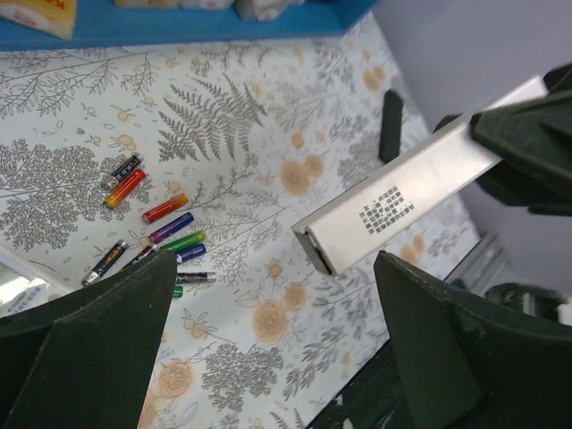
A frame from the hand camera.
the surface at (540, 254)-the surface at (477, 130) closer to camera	the surface at (477, 130)
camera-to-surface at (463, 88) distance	63.9 cm
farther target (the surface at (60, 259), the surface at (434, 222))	the surface at (434, 222)
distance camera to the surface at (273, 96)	44.8 cm
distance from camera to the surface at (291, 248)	39.7 cm
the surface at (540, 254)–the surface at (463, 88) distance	34.4 cm
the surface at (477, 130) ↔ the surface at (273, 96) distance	31.6 cm
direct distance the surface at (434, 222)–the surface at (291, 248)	31.1 cm
